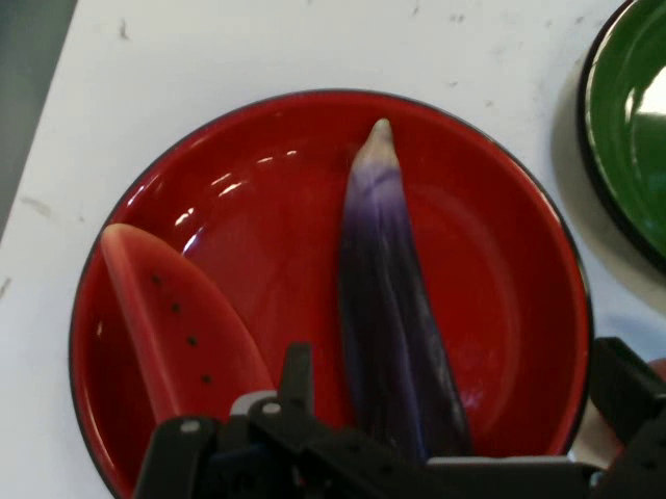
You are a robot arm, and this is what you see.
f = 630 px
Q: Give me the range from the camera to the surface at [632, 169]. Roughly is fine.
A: 326 millimeters
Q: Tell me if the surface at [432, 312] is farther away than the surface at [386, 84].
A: No
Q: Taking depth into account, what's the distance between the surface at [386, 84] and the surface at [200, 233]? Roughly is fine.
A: 141 millimeters
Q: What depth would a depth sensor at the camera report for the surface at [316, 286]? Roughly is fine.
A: 332 millimeters
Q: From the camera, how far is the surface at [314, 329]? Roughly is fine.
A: 323 millimeters
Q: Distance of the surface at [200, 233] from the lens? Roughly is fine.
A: 348 millimeters
